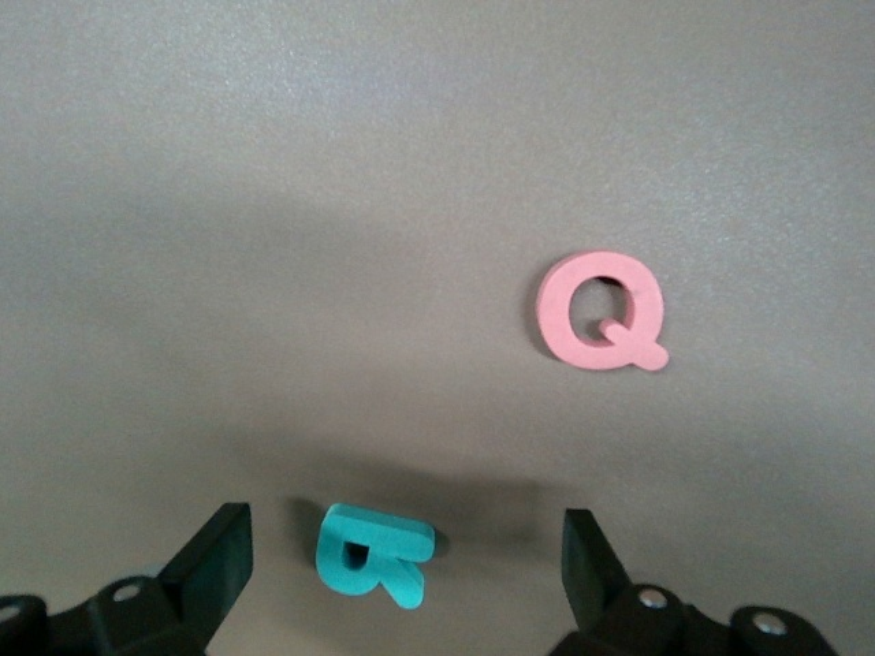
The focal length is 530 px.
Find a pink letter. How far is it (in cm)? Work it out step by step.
Position in the image: (630, 340)
Edges: (537, 311), (662, 311)
Size in the image = 662 - 537 = 125 px
Actual size: about 3.3 cm
Distance from the camera = focal length * actual size / size in the image = 530 * 3.3 / 125 = 14.0 cm
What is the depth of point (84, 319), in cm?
15.6
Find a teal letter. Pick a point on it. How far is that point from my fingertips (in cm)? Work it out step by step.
Where the fingertips would meet: at (408, 534), depth: about 16.4 cm
Teal letter: at (369, 547), depth: about 15.6 cm
Ahead = object depth - fingertip depth = 15.6 - 16.4 = -0.8 cm
Right of the fingertips: about -1.1 cm
Down from the fingertips: about 0.1 cm
Distance = sqrt(ahead^2 + right^2 + down^2) = sqrt((-0.8)^2 + (-1.1)^2 + 0.1^2) = 1.4 cm
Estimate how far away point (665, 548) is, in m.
0.158
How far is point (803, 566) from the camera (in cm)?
15.6
